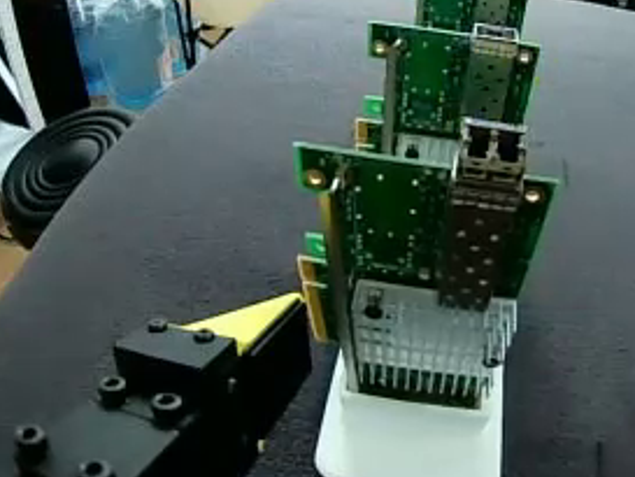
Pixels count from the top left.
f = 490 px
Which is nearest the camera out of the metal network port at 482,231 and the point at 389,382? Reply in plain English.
It's the metal network port at 482,231.
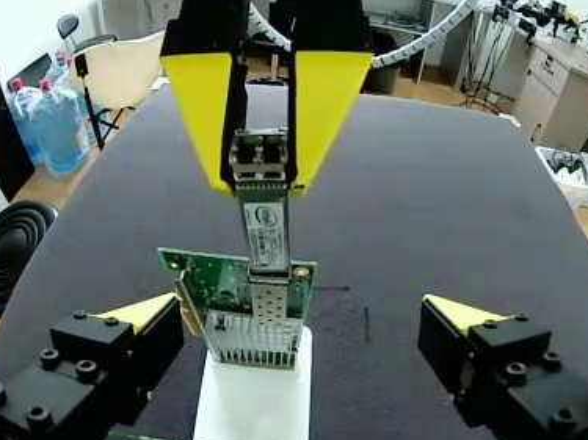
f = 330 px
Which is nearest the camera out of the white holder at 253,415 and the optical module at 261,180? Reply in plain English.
It's the optical module.
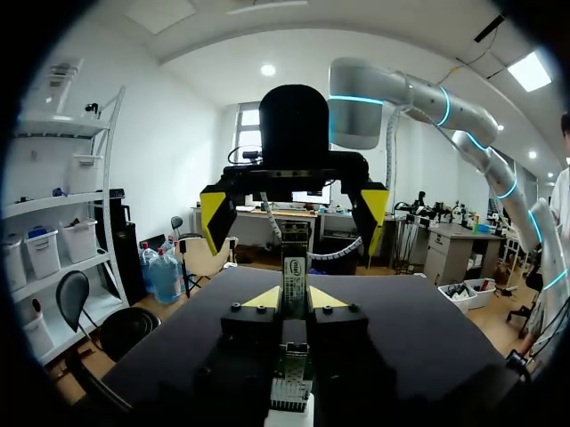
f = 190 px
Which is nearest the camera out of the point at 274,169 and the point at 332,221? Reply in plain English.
It's the point at 274,169.
